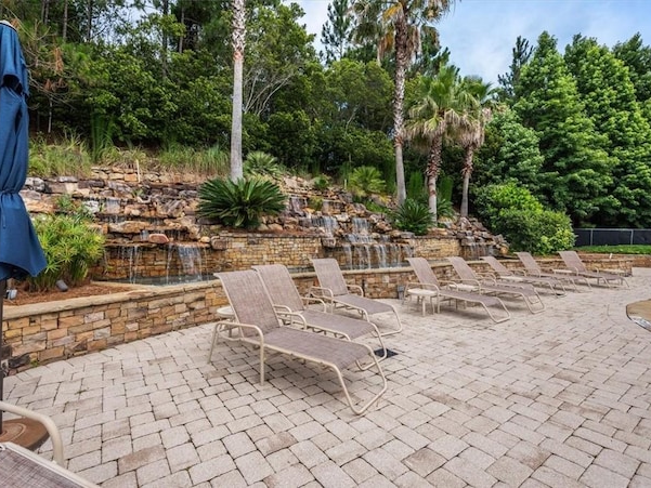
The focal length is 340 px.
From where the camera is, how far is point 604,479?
6.19ft

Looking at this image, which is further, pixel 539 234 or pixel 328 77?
pixel 328 77

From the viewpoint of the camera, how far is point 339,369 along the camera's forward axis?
261 centimetres

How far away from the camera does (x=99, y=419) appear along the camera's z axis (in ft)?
8.12

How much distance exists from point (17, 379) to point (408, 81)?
21.4 m

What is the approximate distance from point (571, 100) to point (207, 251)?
1893cm

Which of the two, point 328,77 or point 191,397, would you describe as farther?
point 328,77

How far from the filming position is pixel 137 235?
7.09 meters

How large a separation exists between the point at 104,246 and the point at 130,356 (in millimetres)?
2828

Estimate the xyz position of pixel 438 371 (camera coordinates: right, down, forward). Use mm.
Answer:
(1121, 1270, 3363)

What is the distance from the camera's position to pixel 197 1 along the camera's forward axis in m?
16.5

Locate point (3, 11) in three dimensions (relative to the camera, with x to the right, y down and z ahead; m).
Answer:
(-10.24, -7.42, 11.08)

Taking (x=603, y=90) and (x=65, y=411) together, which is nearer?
(x=65, y=411)

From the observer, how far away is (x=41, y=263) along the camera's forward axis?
2.39 metres

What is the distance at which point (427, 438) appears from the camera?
2.26m

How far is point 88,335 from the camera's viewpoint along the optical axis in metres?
3.73

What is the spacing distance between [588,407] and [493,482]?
144cm

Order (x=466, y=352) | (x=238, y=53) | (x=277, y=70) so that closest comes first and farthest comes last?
(x=466, y=352), (x=238, y=53), (x=277, y=70)

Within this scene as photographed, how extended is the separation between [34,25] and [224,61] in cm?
766

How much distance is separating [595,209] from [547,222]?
22.3 ft

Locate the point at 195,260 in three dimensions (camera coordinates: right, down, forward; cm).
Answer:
(-271, 34, 717)

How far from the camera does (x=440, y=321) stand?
5.30 m

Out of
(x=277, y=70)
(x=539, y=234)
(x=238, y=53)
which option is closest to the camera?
(x=238, y=53)
